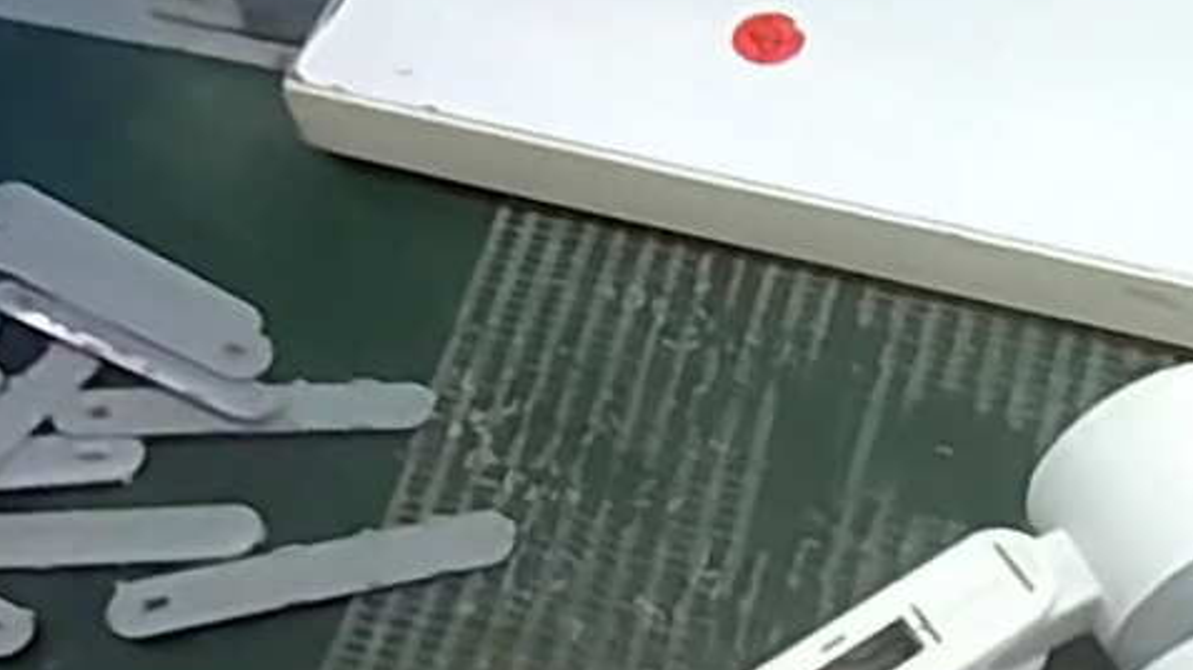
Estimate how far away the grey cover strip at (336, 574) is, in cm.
38.3
